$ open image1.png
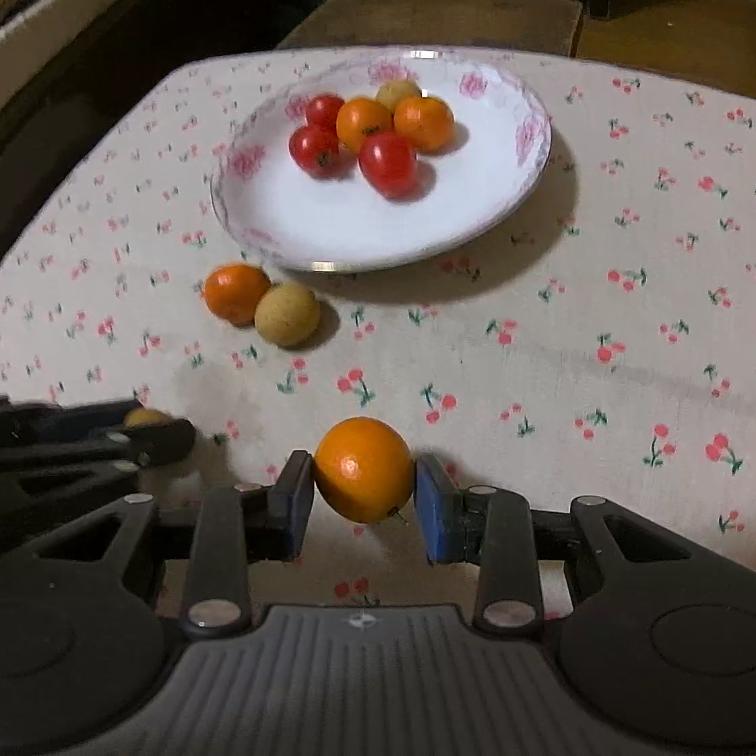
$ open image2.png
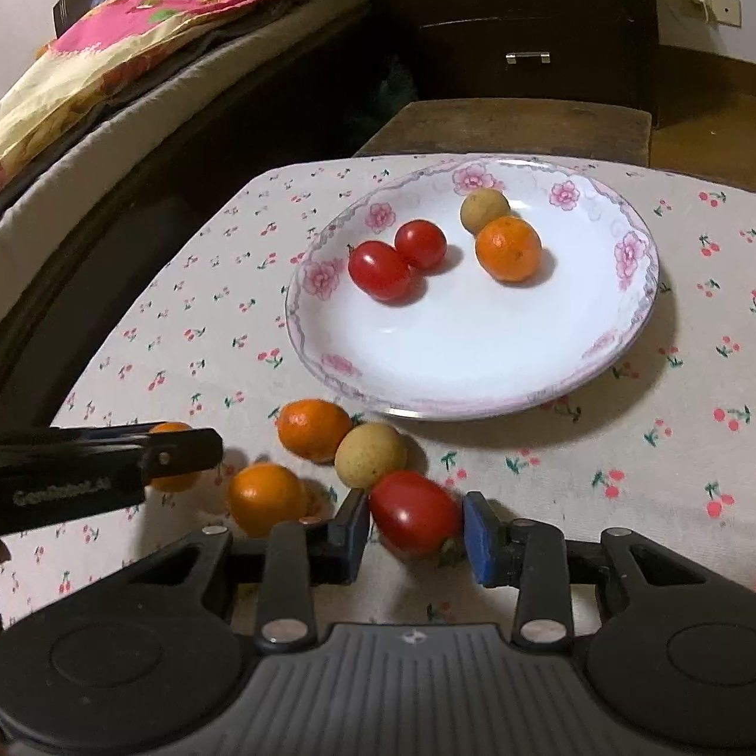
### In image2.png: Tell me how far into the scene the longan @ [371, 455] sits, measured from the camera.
17.4 cm.

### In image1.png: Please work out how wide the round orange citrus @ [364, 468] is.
2.9 cm.

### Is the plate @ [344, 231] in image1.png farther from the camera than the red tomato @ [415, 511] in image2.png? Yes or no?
Yes.

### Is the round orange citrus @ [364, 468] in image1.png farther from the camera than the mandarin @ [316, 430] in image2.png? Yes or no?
No.

